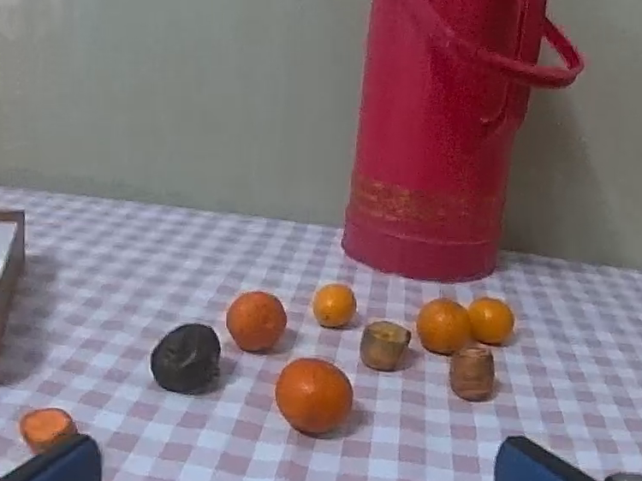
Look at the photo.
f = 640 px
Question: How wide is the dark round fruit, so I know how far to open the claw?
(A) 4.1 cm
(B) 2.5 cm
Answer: (A) 4.1 cm

